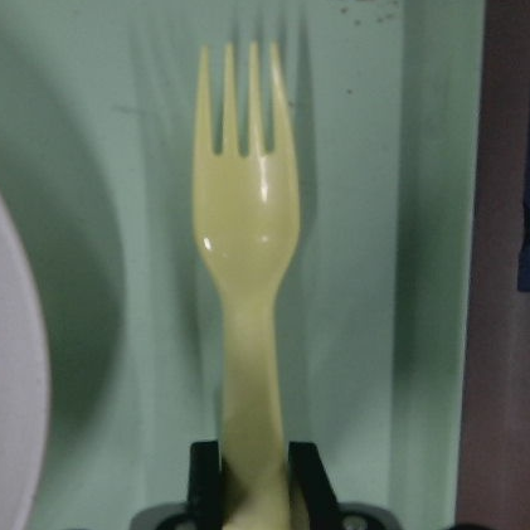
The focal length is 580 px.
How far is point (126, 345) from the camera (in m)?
0.157
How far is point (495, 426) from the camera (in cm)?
16.7
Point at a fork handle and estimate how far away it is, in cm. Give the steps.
Position in the image: (256, 486)
Endpoints: (245, 299), (258, 525)
Size in the image = sqrt((258 - 245)^2 + (525 - 299)^2) = 226 px
Physical size: about 5.6 cm
Distance from the camera = focal length * physical size / size in the image = 580 * 5.6 / 226 = 14.4 cm
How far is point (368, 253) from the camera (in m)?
0.155
